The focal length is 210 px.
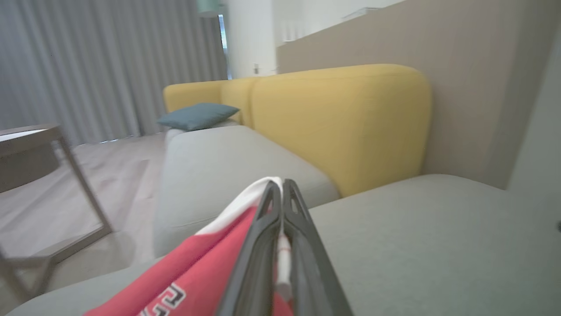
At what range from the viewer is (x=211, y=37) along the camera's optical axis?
10.662ft

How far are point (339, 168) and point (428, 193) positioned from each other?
11.00 inches

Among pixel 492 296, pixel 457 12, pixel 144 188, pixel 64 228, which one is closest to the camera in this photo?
pixel 492 296

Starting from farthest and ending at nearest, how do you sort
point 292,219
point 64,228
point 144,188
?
1. point 144,188
2. point 64,228
3. point 292,219

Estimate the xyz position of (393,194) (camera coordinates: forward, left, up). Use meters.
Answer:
(0.526, -0.280, -0.068)

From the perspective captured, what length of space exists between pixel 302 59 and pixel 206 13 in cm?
217.0

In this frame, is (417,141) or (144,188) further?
(144,188)

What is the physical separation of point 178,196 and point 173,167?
10.80 inches

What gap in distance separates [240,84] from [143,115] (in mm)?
2253

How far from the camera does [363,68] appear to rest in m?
0.671

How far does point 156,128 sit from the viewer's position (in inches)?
129.73

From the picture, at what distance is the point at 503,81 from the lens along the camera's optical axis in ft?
1.764

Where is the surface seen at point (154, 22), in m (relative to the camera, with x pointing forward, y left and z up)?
(2.908, 1.763, 2.036)

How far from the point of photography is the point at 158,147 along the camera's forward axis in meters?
2.568

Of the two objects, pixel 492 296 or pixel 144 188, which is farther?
pixel 144 188

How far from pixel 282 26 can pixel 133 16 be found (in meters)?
2.463

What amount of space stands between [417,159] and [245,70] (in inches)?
92.47

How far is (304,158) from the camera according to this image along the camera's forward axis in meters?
0.953

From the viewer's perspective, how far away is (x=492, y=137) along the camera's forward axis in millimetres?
591

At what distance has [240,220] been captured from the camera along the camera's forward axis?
0.107 metres

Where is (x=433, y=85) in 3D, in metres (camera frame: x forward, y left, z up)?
(0.698, -0.510, 0.272)

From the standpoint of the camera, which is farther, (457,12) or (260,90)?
(260,90)

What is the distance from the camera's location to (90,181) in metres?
1.730
